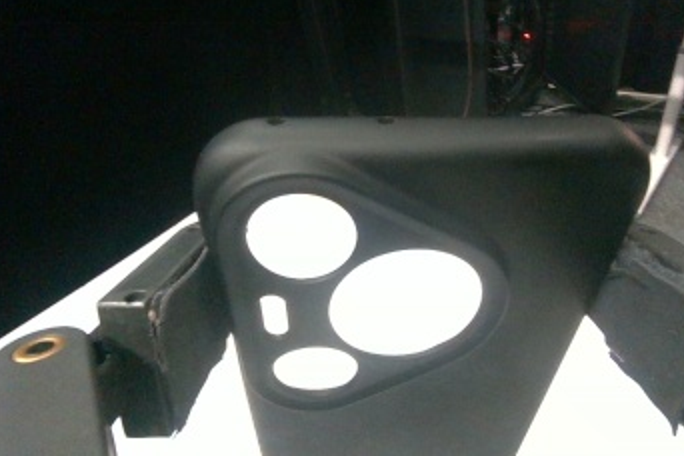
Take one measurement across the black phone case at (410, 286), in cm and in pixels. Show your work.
Actual size ≈ 7.0 cm
Edges: (225, 288), (599, 285)
Size in pixels = √((599 − 225)² + (288 − 285)²) = 374 px
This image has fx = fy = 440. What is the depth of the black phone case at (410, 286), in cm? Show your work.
Depth = focal length × actual size ÷ size in pixels = 440 × 7.0 ÷ 374 = 8.2 cm
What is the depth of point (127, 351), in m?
0.07
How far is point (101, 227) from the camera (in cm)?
104.9
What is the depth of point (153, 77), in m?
1.08
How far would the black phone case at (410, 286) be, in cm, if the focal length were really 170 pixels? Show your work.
Depth = focal length × actual size ÷ size in pixels = 170 × 7.0 ÷ 374 = 3.2 cm
